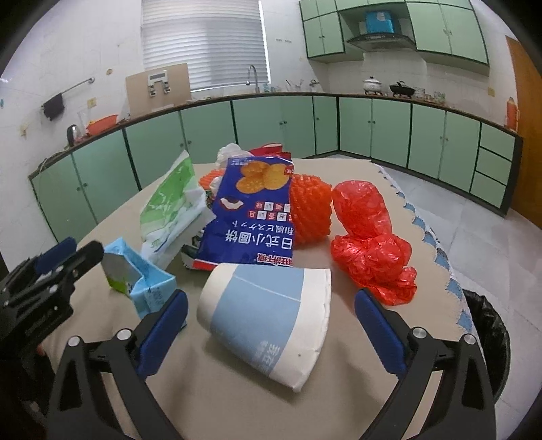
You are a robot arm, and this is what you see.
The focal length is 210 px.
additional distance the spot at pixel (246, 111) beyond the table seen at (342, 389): 57.7 inches
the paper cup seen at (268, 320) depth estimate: 4.1 inches
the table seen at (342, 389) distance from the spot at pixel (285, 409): 1.5 inches
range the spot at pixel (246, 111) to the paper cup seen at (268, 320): 71.5 inches
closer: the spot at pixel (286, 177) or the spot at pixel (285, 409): the spot at pixel (285, 409)
